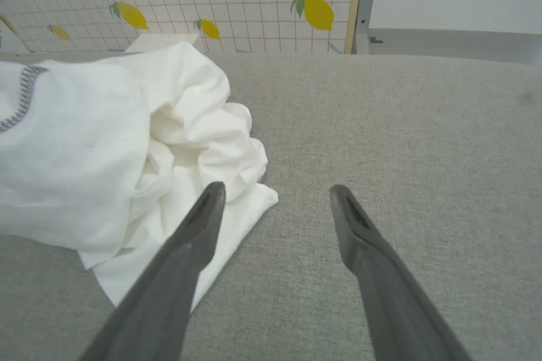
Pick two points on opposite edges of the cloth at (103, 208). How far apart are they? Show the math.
Actual span ≈ 14.3 cm
Opposite edges: (90, 63), (112, 303)
Span in pixels = sqrt((112 - 90)^2 + (303 - 63)^2) = 241 px
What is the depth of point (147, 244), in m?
0.160
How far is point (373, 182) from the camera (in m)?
0.191
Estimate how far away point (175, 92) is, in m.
0.170
